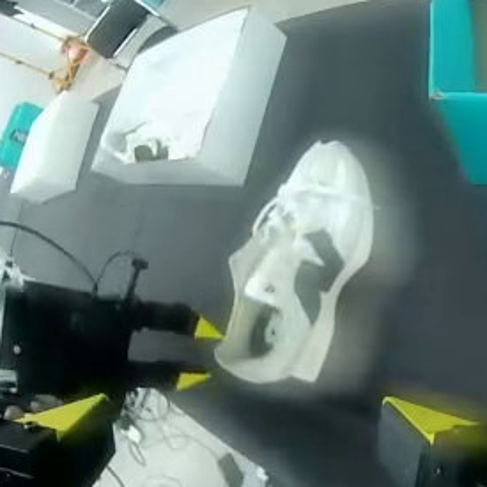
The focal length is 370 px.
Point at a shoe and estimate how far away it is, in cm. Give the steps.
Location: (310, 238)
Edge pixels: (248, 379), (345, 147)
Apparent span = sqrt((345 - 248)**2 + (379 - 147)**2) = 251 px
Actual span ~ 27.7 cm
Depth = focal length * actual span / apparent span = 370 * 27.7 / 251 = 40.8 cm
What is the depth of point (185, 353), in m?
0.578
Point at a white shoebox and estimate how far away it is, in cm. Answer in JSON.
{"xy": [193, 96], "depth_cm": 62.7}
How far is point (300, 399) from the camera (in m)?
0.429
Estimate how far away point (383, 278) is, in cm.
39.1
